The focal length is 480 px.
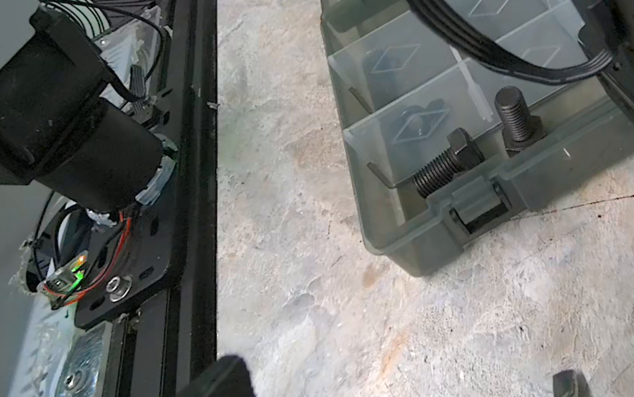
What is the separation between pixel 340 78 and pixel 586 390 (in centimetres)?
21.4

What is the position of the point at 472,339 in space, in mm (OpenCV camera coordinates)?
(73, 63, 232)

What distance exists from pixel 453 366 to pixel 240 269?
15.7cm

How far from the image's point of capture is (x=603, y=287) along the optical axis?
203mm

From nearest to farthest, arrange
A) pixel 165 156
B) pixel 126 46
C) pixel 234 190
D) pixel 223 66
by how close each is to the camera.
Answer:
pixel 234 190, pixel 165 156, pixel 223 66, pixel 126 46

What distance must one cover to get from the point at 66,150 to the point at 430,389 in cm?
26.9

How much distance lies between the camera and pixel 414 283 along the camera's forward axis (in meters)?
0.27

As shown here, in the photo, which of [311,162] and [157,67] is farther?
[157,67]

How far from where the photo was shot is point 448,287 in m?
0.25

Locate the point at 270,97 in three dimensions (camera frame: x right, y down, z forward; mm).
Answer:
(-34, -79, 427)

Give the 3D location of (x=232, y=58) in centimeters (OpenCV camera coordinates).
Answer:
(-7.4, -12.5, 49.3)

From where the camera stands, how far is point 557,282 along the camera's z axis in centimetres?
21.7

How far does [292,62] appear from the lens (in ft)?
1.43

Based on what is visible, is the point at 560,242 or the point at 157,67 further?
the point at 157,67

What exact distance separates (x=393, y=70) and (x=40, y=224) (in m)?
0.32

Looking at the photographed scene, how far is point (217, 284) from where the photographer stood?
36.3 centimetres

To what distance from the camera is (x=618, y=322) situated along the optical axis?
0.19 meters

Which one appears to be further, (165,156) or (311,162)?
(165,156)

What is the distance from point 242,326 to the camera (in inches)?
12.67

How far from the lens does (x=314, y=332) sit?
289 millimetres

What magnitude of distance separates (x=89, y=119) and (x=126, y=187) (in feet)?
0.17

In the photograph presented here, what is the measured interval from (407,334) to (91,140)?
9.64 inches

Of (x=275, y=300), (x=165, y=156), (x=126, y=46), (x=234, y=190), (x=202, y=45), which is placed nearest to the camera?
(x=275, y=300)
